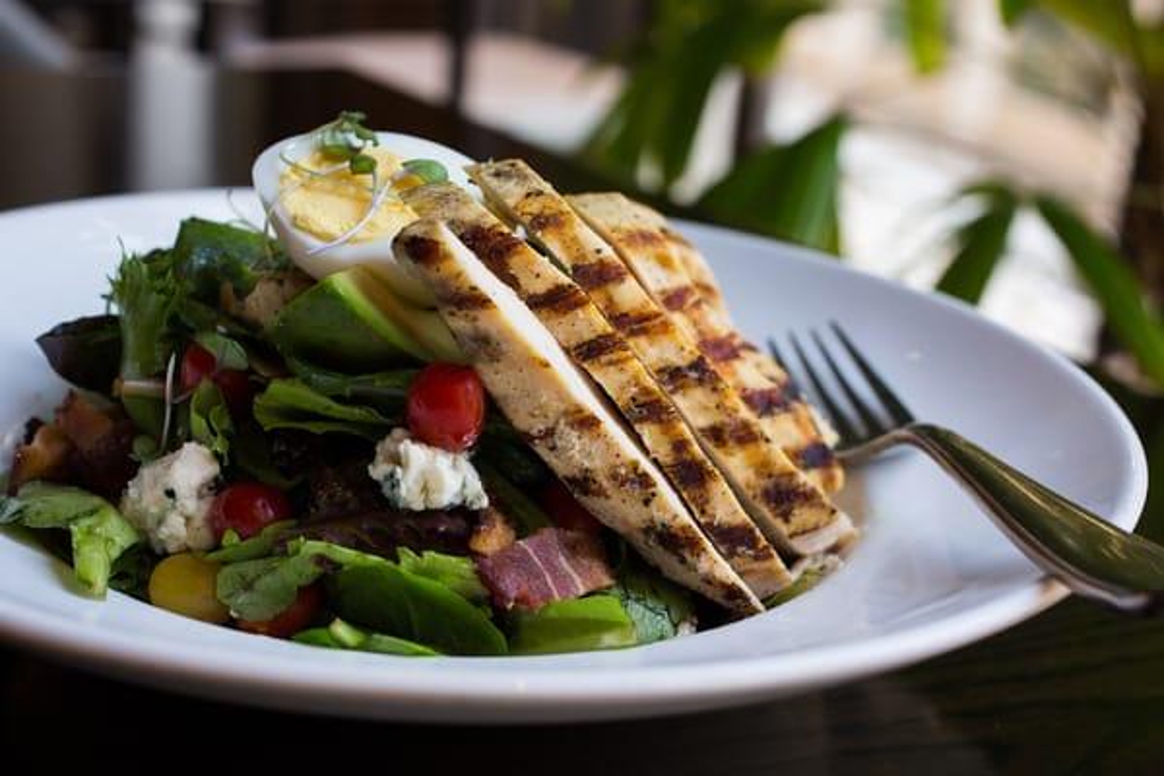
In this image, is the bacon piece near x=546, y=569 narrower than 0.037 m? Yes
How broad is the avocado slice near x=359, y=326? About 0.025 m
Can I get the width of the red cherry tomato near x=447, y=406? About 0.020 m
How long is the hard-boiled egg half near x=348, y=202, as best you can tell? About 0.053 m
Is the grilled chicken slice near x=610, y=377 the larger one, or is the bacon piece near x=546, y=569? The grilled chicken slice
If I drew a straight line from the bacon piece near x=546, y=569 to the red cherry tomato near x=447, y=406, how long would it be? About 0.043 m
